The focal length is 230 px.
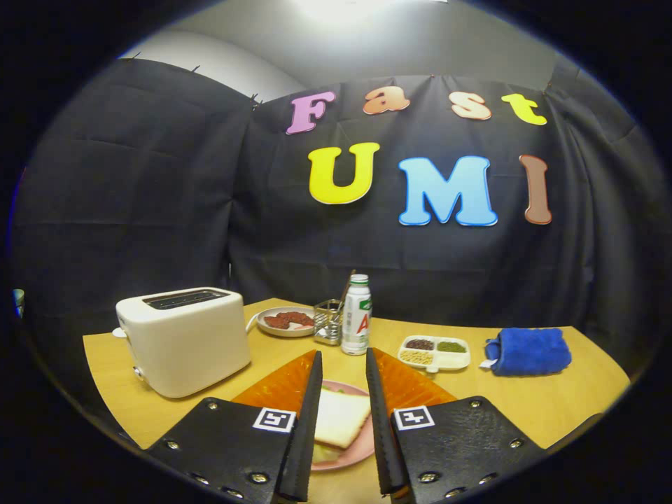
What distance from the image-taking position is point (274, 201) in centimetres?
108.7

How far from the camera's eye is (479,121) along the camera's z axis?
28.07 inches

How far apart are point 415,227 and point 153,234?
1.12 metres

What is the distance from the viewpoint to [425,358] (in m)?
0.41

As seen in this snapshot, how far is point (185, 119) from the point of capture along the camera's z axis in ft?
2.68

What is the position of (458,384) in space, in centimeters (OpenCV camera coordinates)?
(22.5, 28.1, 31.2)

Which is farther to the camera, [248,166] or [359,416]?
[248,166]

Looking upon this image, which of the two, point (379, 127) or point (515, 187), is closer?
point (515, 187)

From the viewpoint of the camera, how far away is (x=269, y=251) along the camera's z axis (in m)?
1.08

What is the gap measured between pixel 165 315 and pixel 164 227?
866 mm

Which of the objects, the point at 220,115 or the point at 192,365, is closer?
the point at 192,365

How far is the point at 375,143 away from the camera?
0.91 meters

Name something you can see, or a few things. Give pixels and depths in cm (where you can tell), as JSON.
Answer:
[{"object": "white bread slice", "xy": [339, 416], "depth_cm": 20.0}, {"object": "white toaster", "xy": [185, 339], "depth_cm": 25.8}, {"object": "pink plate", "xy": [359, 453]}, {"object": "orange tray", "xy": [280, 386], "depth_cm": 9.3}, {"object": "folded blue towel", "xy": [528, 351], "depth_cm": 29.8}, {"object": "white bottle", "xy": [356, 315], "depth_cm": 46.3}]

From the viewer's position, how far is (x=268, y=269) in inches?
42.33

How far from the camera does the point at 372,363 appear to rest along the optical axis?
0.394 ft

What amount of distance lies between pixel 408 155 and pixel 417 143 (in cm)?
8.3

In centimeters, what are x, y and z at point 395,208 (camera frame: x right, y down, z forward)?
(22.8, -19.7, 85.7)

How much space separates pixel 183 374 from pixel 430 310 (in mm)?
795
